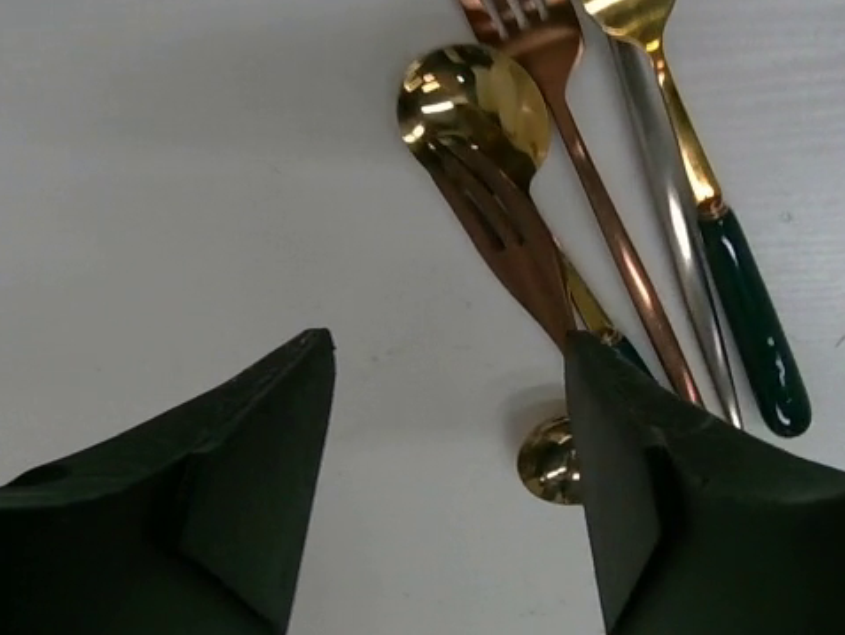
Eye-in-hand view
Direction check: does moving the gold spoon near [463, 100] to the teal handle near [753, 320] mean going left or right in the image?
right

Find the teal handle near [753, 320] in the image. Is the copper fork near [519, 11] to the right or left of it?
left

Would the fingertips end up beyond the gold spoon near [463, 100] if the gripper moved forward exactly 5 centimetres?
no

